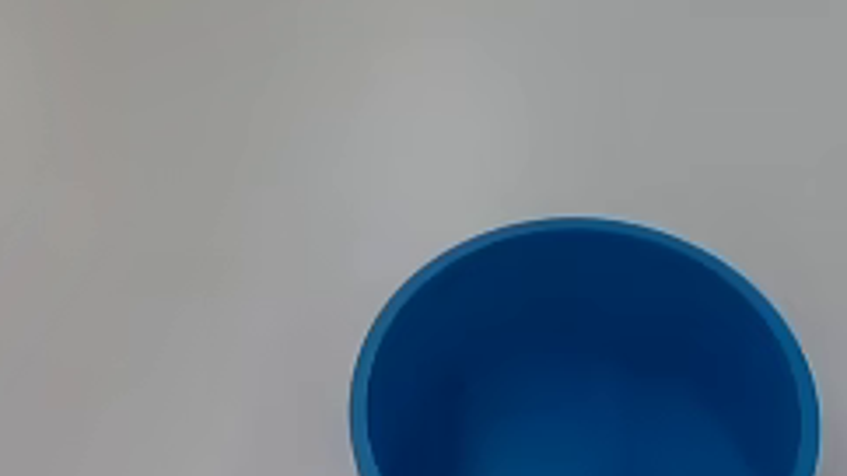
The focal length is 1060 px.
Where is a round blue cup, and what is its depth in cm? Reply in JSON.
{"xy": [582, 404], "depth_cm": 46.8}
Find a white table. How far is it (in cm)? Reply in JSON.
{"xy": [169, 176], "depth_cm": 62.1}
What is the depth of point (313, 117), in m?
0.652
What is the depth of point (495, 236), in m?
0.423
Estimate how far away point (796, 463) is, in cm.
34.8
